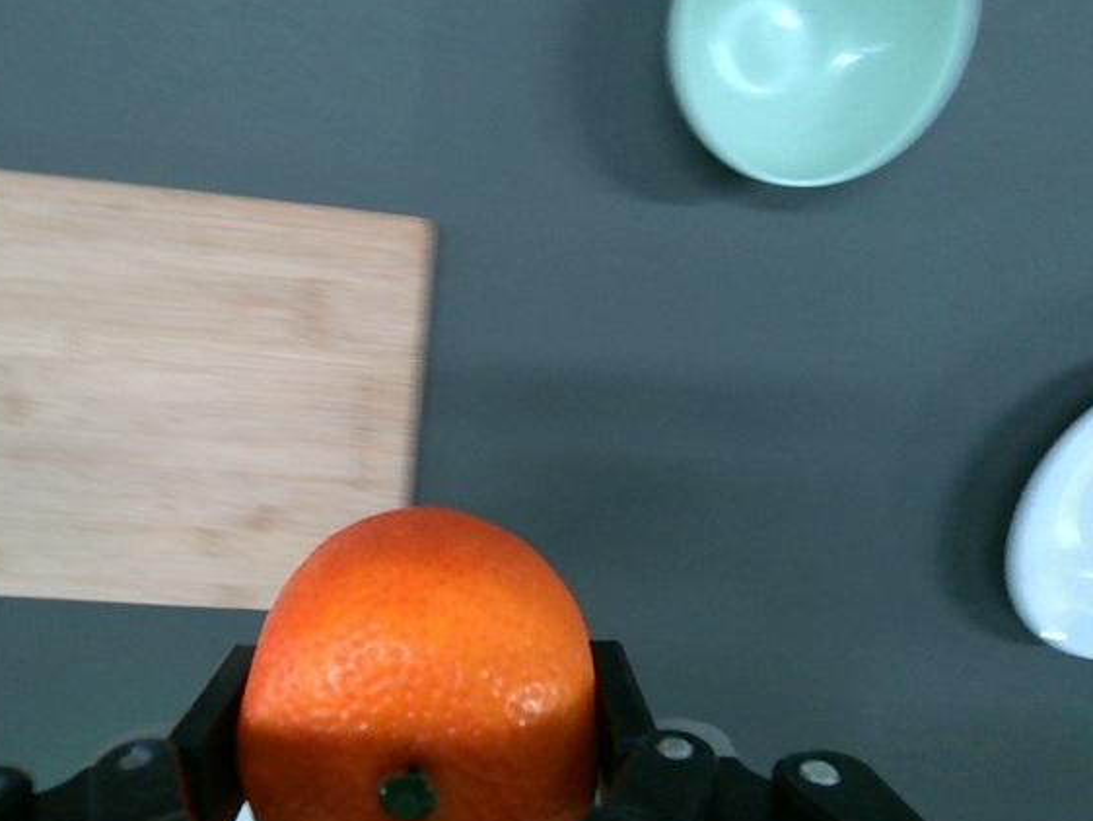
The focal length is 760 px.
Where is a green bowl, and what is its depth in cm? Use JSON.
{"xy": [813, 55], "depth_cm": 37.6}
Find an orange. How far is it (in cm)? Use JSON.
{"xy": [417, 726], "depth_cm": 11.9}
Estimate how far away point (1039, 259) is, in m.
0.43
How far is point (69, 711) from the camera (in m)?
0.48
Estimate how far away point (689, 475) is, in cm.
46.3
